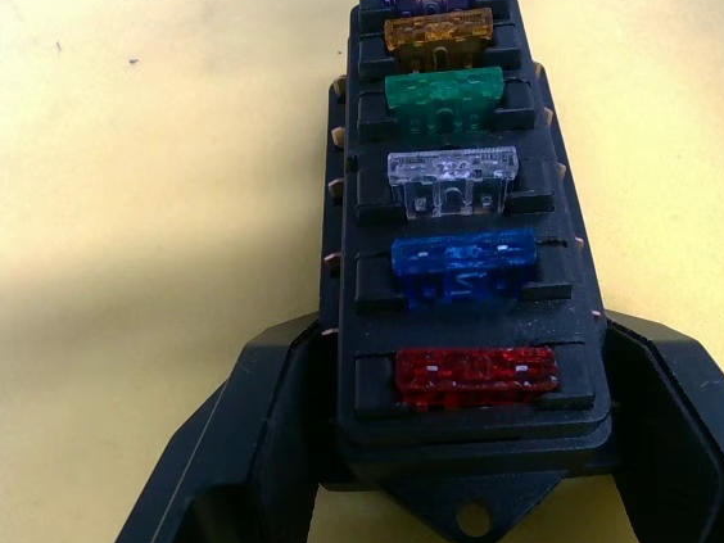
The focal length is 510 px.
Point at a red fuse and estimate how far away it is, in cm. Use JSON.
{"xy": [449, 379], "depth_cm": 6.7}
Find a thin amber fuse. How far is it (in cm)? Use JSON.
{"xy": [449, 41], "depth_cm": 10.2}
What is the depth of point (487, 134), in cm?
9.7
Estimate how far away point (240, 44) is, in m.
0.152
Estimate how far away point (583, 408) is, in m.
0.068
